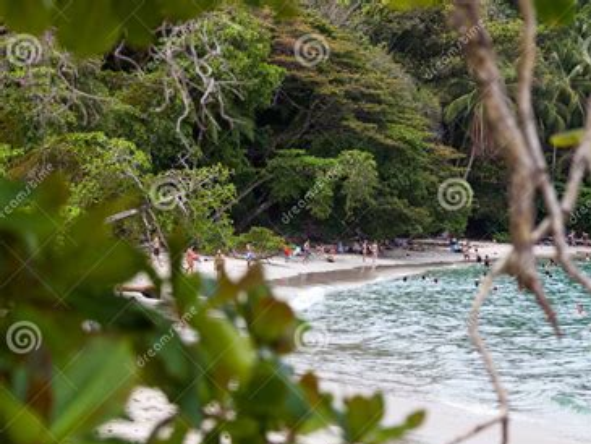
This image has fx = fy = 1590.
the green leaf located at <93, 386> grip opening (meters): 0.08
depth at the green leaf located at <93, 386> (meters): 1.61
